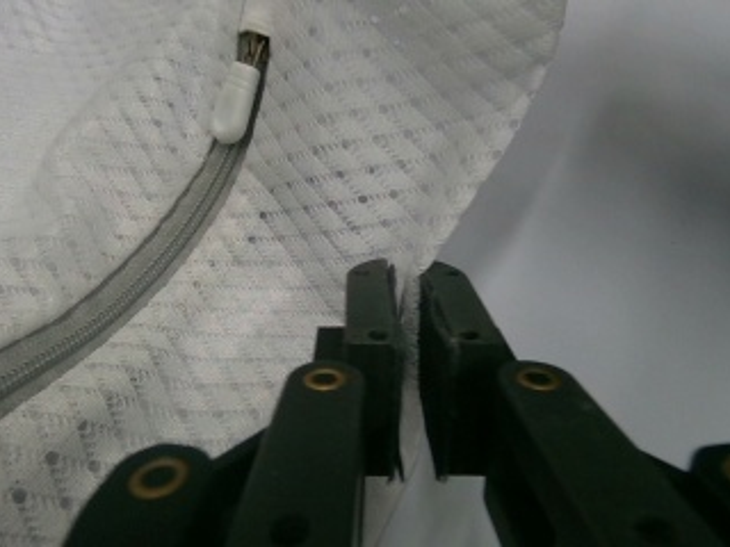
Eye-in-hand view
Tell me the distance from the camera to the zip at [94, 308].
109 millimeters.

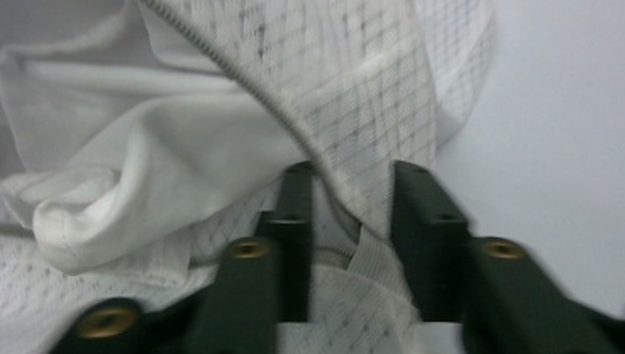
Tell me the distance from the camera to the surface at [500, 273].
64 millimeters.

